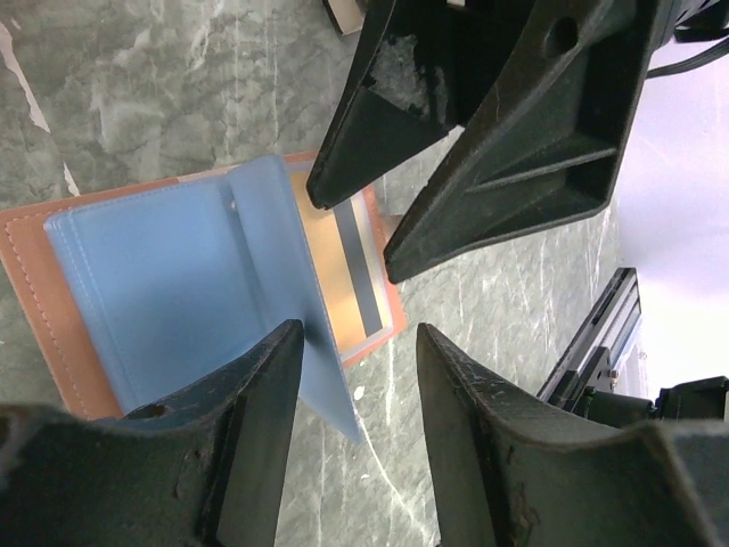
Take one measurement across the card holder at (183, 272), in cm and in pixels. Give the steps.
Real size ≈ 7.3 cm
Edge pixels: (99, 356), (320, 294)
Size in the image = √((320 − 99)² + (356 − 294)²) = 230 px
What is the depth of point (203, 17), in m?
0.173
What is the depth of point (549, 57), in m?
0.113
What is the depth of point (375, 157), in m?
0.183
